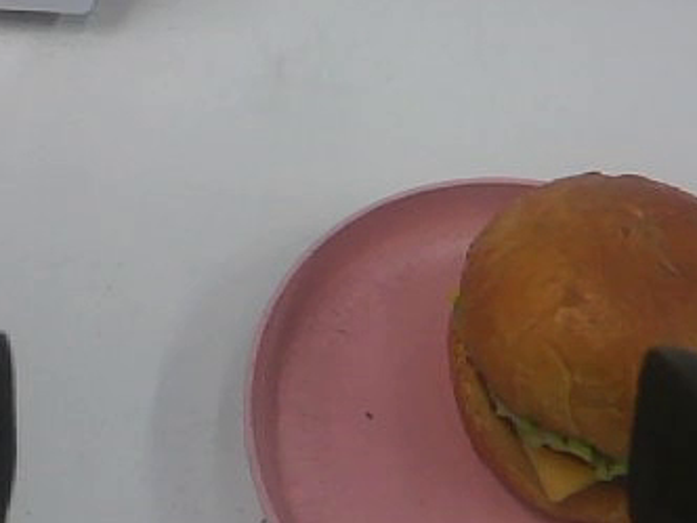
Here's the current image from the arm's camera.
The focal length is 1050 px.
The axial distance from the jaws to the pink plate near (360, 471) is 19.9 cm.
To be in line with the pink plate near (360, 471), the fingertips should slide 1.2 cm to the right.
